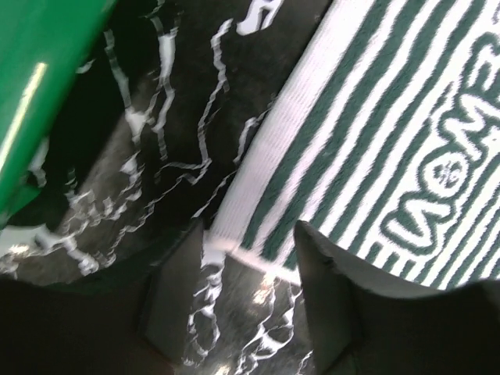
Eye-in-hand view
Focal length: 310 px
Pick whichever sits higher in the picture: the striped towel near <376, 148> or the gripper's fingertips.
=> the striped towel near <376, 148>
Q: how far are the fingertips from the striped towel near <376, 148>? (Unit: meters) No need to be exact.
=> 0.09
